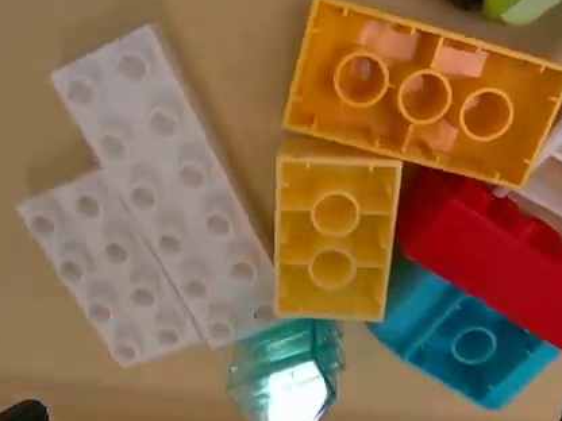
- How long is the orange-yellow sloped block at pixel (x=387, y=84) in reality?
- Approximately 6.5 centimeters.
